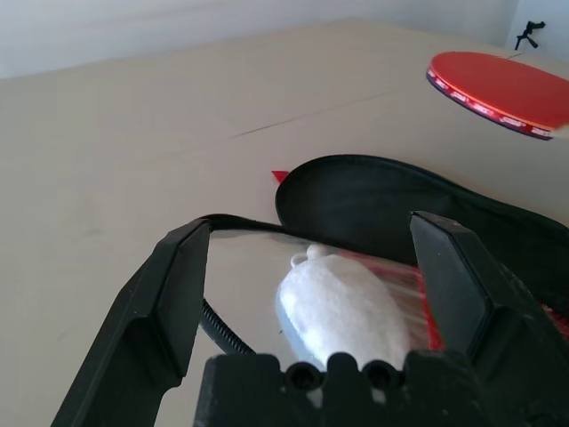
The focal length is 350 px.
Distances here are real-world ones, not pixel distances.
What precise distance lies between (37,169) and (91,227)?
16.3cm

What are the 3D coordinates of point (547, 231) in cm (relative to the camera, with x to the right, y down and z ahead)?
(23.9, 1.4, 31.4)

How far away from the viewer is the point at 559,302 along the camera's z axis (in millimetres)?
264

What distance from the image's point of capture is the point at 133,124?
1.742 ft

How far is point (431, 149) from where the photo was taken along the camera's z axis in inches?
17.73

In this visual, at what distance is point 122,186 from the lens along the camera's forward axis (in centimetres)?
40.4

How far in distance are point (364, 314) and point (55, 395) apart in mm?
202

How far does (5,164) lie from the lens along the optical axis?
0.452 m

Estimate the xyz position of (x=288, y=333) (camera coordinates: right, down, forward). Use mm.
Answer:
(3, 70, 207)

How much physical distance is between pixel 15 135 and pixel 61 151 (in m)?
0.110

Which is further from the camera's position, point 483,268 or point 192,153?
point 192,153

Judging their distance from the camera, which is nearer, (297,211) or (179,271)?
(179,271)

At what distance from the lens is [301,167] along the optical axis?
0.390 metres

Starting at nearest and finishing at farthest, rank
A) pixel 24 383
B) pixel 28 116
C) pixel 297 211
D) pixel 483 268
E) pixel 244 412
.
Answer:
pixel 244 412
pixel 483 268
pixel 24 383
pixel 297 211
pixel 28 116

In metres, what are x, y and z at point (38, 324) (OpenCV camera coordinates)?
(-0.185, 0.082, 0.263)

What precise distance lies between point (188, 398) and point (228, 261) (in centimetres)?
11.9

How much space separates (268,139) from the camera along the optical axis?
0.481m

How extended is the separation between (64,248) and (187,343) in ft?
0.960

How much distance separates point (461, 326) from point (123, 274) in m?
0.283

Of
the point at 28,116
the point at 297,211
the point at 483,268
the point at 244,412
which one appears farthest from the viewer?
the point at 28,116

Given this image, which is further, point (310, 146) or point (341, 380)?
point (310, 146)

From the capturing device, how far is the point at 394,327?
0.675ft

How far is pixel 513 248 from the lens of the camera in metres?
0.306
